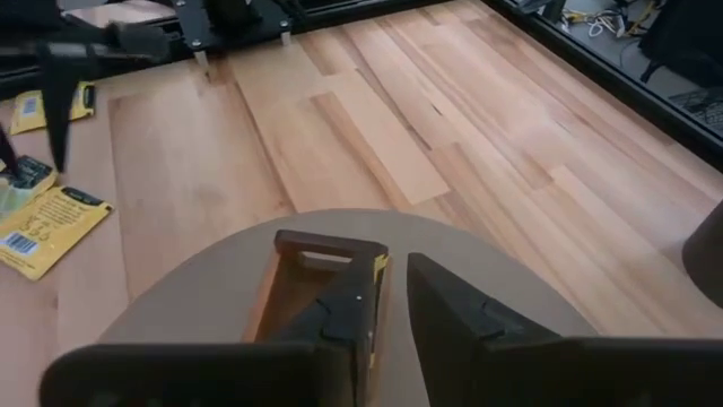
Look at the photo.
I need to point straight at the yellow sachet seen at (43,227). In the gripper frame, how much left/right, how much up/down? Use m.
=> Shift 0.263 m left and 0.063 m down.
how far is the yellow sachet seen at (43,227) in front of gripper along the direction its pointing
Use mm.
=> I'd say 170 mm.
